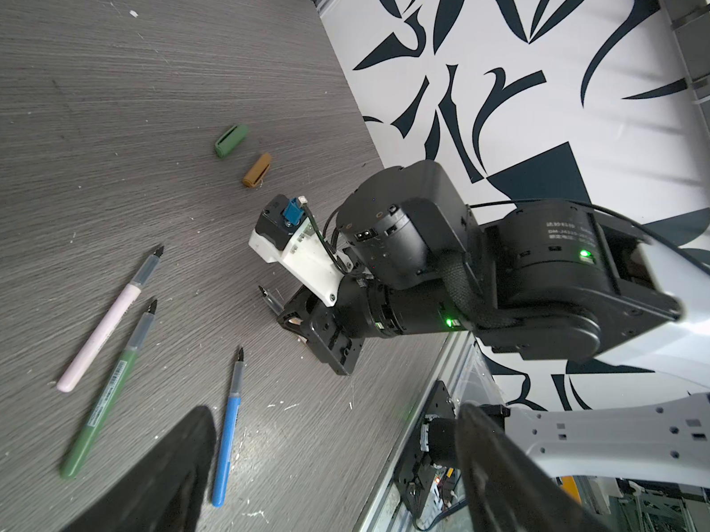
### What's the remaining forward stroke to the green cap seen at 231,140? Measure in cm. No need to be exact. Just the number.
32

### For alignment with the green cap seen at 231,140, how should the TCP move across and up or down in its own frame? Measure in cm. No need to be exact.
left: 12, then up: 4

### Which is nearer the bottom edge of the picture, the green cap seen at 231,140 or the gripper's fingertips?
the gripper's fingertips

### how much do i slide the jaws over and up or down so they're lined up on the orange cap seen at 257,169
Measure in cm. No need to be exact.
left: 9, then up: 1

